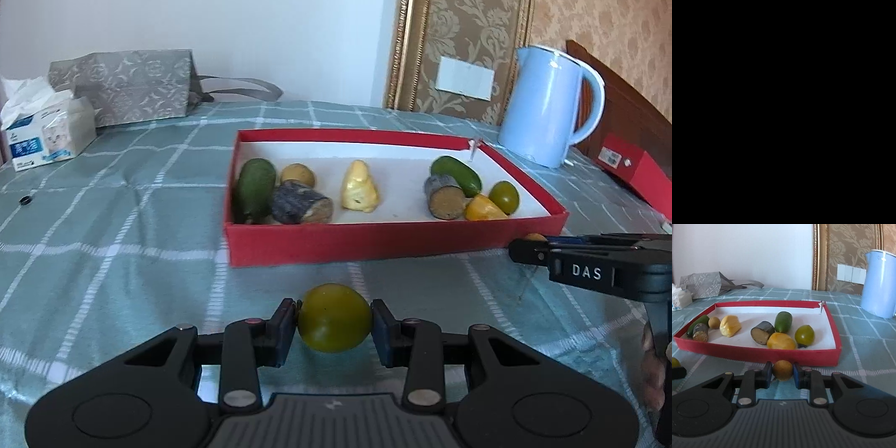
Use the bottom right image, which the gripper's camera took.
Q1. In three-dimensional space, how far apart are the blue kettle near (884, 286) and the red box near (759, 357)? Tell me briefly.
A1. distance from the blue kettle near (884, 286) to the red box near (759, 357) is roughly 44 cm

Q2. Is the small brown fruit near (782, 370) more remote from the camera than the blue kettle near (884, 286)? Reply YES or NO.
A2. NO

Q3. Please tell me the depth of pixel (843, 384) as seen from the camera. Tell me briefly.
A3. The depth of pixel (843, 384) is 7 cm.

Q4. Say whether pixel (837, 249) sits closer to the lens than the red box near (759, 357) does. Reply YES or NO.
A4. NO

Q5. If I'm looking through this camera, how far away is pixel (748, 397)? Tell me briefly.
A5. From where the picture was taken, pixel (748, 397) is about 6 cm away.

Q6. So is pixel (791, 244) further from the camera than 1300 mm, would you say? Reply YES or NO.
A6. NO

